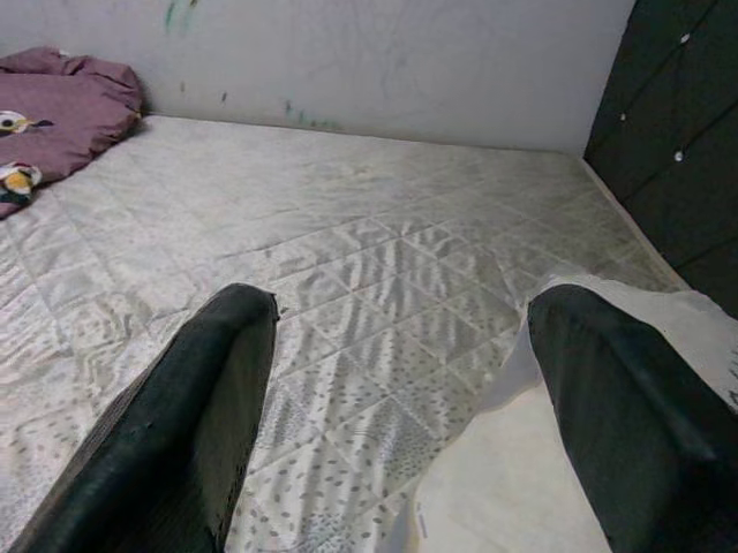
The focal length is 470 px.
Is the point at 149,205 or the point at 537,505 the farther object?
the point at 149,205

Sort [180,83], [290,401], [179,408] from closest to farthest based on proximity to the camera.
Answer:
1. [179,408]
2. [290,401]
3. [180,83]

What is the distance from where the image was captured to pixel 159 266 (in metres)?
0.76

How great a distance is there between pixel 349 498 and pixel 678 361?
17.88 inches

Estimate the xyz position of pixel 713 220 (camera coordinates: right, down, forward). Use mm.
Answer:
(552, -88, 753)

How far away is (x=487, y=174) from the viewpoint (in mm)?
1110

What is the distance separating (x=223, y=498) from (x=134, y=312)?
0.67 meters

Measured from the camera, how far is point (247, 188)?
0.99 meters

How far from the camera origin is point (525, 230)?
35.93 inches

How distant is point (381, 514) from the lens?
45.7 cm

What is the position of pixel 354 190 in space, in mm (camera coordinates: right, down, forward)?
(-29, -181, 1009)

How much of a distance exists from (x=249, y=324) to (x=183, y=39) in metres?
1.38

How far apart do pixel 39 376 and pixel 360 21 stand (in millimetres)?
1019

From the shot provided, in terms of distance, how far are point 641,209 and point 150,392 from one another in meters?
1.07

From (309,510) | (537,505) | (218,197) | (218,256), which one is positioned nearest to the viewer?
(537,505)

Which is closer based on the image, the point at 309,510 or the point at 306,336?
the point at 309,510

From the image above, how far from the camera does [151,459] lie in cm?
5.5

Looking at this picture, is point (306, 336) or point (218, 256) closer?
point (306, 336)

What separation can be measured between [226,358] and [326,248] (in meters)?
0.76

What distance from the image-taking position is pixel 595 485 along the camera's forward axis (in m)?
0.08

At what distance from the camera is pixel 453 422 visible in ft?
1.80

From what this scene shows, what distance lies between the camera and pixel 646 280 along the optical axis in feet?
2.63

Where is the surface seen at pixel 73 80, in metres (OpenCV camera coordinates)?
(-0.752, -0.499, 1.203)
